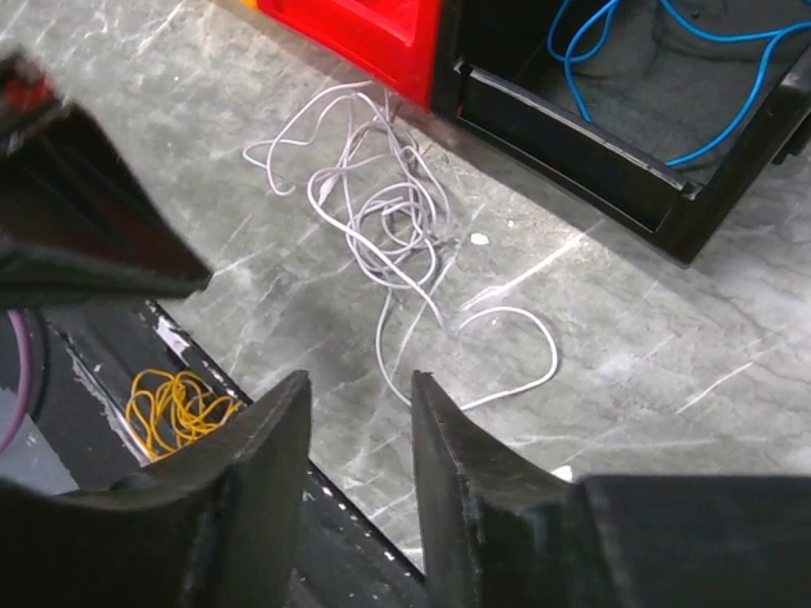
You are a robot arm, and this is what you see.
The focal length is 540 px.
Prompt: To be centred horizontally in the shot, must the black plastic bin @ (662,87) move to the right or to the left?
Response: Left.

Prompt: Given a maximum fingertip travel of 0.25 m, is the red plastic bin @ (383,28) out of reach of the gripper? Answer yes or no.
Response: No.

